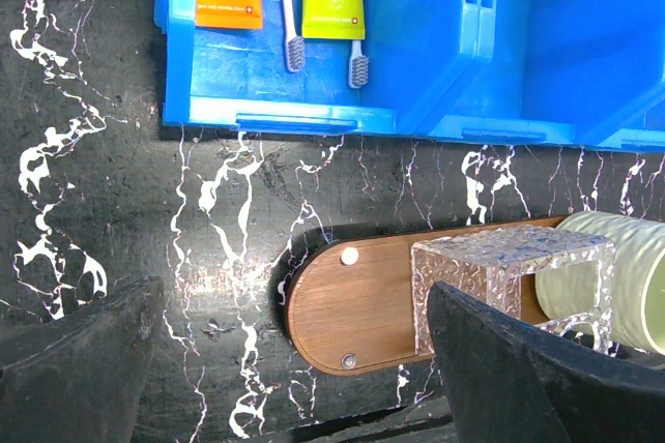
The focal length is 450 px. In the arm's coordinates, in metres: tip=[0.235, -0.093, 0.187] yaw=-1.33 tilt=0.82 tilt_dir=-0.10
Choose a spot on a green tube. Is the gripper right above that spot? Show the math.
Green tube: pixel (337, 17)
Spot straight below the gripper: (213, 233)
Error right in the picture: about 0.081 m
Error up in the picture: about 0.146 m
Picture right, in the arm's axes = (cos(yaw), sin(yaw)) = (cos(-1.33), sin(-1.33)) = (0.238, -0.971)
Picture up, in the arm's axes = (-sin(yaw), cos(yaw)) = (0.971, 0.238)
Move = error right * picture right + error up * picture up = 0.081 * (0.238, -0.971) + 0.146 * (0.971, 0.238) = (0.161, -0.044) m
Target = tip + move = (0.235, -0.093) + (0.161, -0.044) = (0.396, -0.137) m
Distance to move = sqrt(0.161^2 + (-0.044)^2) = 0.167 m
Lined up (within 0.02 m)? 0.167 >= 0.02, so no
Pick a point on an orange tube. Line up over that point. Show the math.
Orange tube: pixel (233, 3)
Spot straight below the gripper: (213, 233)
Error right in the picture: about 0.011 m
Error up in the picture: about 0.146 m
Picture right, in the arm's axes = (cos(yaw), sin(yaw)) = (cos(-1.33), sin(-1.33)) = (0.238, -0.971)
Picture up, in the arm's axes = (-sin(yaw), cos(yaw)) = (0.971, 0.238)
Move = error right * picture right + error up * picture up = 0.011 * (0.238, -0.971) + 0.146 * (0.971, 0.238) = (0.144, 0.024) m
Target = tip + move = (0.235, -0.093) + (0.144, 0.024) = (0.379, -0.069) m
Distance to move = sqrt(0.144^2 + 0.024^2) = 0.146 m
Lined up already (within 0.02 m)? 0.146 >= 0.02, so no
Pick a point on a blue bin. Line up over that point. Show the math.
Blue bin: pixel (520, 63)
Spot straight below the gripper: (213, 233)
Error right in the picture: about 0.254 m
Error up in the picture: about 0.135 m
Picture right, in the arm's axes = (cos(yaw), sin(yaw)) = (cos(-1.33), sin(-1.33)) = (0.238, -0.971)
Picture up, in the arm's axes = (-sin(yaw), cos(yaw)) = (0.971, 0.238)
Move = error right * picture right + error up * picture up = 0.254 * (0.238, -0.971) + 0.135 * (0.971, 0.238) = (0.192, -0.215) m
Target = tip + move = (0.235, -0.093) + (0.192, -0.215) = (0.427, -0.308) m
Distance to move = sqrt(0.192^2 + (-0.215)^2) = 0.288 m
Lined up already (within 0.02 m)? 0.288 >= 0.02, so no
